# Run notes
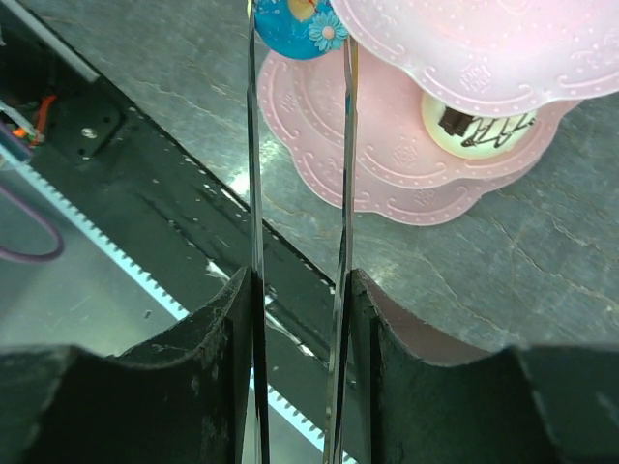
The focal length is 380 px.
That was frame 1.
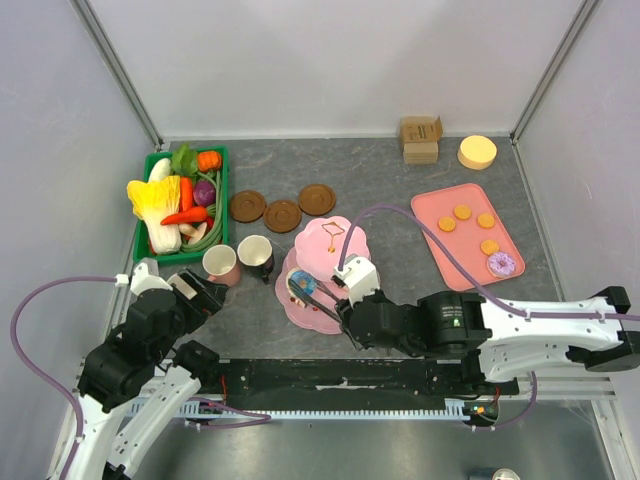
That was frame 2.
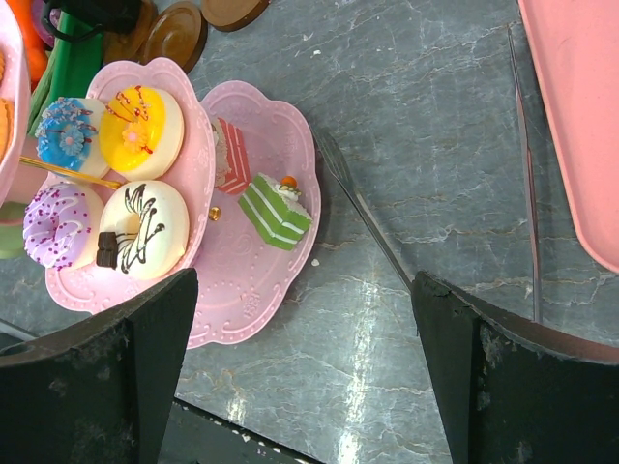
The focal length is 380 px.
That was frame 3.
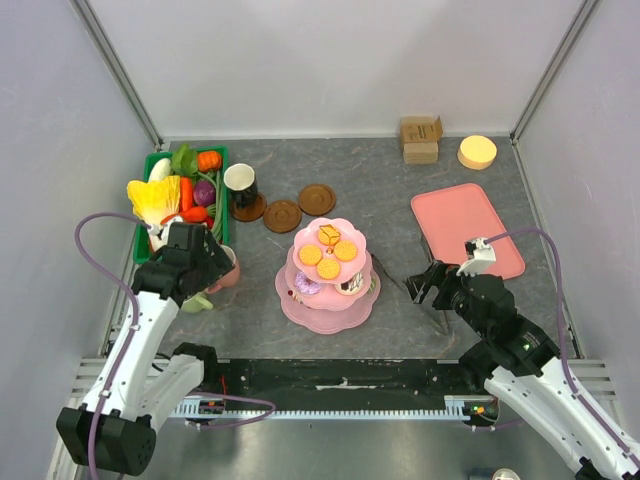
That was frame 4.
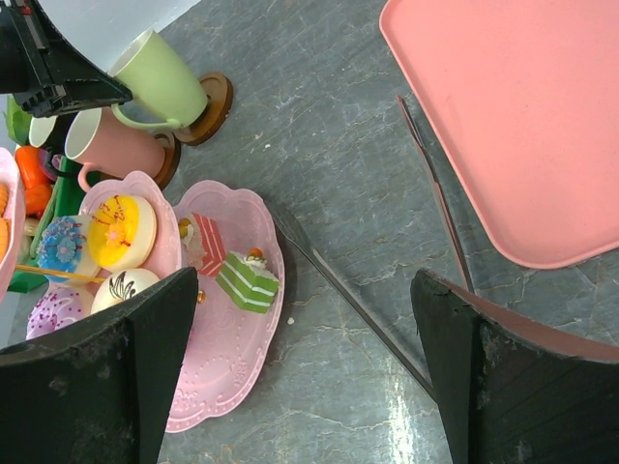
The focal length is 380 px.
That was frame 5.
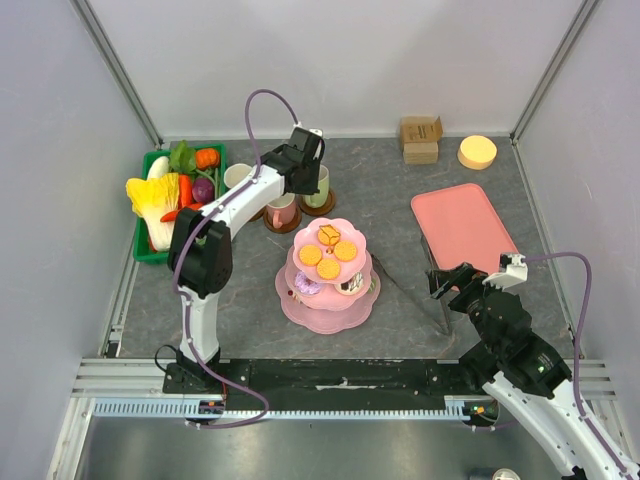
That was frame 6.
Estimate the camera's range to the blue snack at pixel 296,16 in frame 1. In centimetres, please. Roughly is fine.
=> 20
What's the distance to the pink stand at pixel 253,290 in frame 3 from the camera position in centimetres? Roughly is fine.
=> 34
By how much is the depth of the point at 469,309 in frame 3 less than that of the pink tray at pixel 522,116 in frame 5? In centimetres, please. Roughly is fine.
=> 18
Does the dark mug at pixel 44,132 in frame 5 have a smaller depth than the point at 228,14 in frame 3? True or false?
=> false
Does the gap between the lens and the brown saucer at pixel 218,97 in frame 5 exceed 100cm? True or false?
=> false
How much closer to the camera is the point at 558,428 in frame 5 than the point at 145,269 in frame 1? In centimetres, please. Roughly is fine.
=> 31
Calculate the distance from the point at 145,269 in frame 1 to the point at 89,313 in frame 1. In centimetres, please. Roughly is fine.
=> 8
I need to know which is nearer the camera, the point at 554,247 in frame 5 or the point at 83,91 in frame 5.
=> point at 554,247 in frame 5
